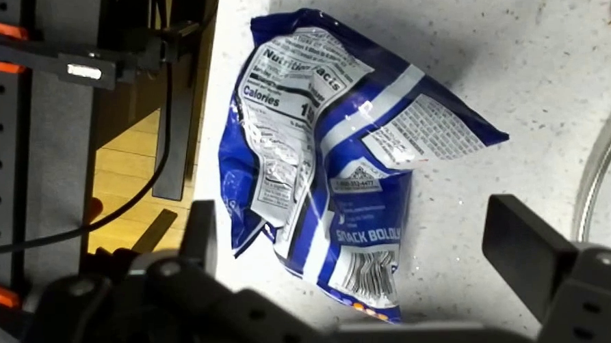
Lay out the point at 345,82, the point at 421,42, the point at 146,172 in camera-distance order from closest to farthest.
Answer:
1. the point at 345,82
2. the point at 421,42
3. the point at 146,172

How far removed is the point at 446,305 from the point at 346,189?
11.6 cm

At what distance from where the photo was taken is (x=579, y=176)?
29.2 centimetres

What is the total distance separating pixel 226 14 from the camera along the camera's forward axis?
262 millimetres

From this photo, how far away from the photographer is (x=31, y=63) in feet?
0.91

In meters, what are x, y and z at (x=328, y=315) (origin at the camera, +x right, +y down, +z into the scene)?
(0.013, 0.089, 0.316)

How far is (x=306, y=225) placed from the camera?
0.24 meters

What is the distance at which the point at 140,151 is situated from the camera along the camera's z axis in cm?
120.3

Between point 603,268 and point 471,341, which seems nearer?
point 471,341

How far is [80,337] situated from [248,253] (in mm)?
214

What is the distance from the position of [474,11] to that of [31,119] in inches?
11.01

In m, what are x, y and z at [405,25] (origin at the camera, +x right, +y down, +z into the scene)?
(0.051, -0.076, 0.266)

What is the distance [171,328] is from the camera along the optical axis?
11.4 cm

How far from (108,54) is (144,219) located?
3.404 ft

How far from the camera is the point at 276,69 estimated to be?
9.11 inches

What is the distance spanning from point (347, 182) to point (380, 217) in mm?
24

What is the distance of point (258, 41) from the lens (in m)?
0.23

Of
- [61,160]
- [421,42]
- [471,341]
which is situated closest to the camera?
[471,341]

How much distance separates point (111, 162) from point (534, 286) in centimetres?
120.4

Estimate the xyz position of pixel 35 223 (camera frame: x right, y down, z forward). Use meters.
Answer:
(-0.193, 0.038, 0.343)

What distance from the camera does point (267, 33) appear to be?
0.766ft

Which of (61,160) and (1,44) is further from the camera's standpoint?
(61,160)
